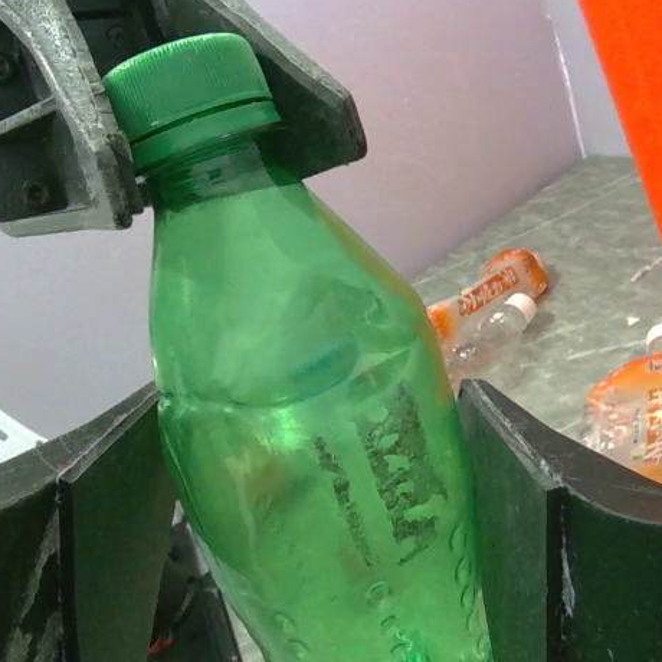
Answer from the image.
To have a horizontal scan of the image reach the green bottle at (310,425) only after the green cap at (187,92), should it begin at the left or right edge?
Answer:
Left
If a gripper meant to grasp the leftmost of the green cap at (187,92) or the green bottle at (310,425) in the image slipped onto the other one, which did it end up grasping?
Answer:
The green bottle
